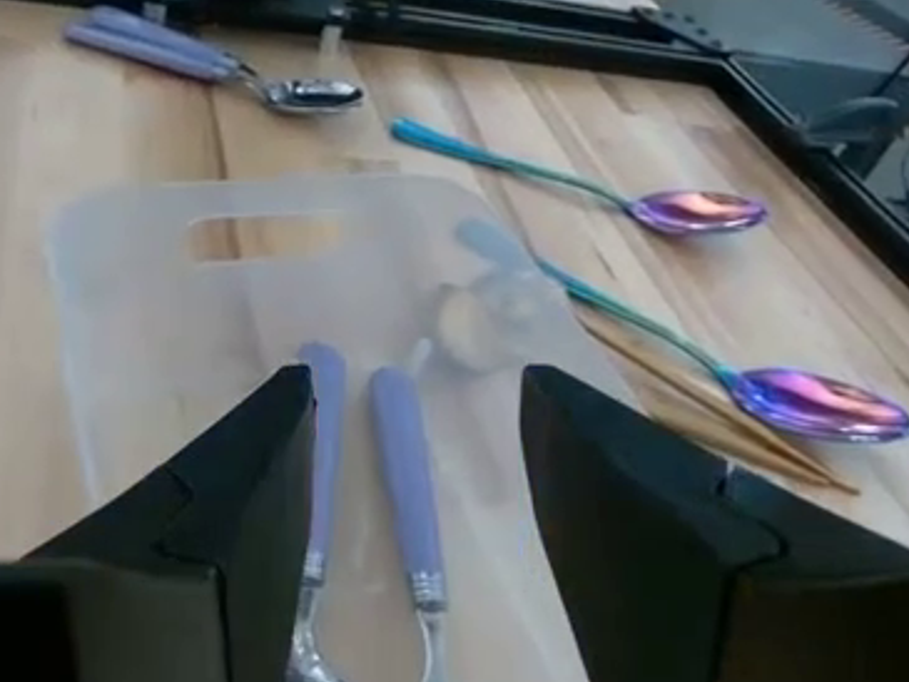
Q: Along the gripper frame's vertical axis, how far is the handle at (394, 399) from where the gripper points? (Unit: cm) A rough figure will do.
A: 10 cm down.
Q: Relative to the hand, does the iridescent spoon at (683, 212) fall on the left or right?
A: Right.
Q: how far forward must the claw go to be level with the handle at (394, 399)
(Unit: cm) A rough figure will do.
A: Around 17 cm.
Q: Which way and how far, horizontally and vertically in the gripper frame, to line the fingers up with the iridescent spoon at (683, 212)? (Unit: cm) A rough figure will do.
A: 17 cm to the right, then 8 cm down.
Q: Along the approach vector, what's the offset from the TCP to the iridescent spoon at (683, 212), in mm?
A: Around 332 mm.
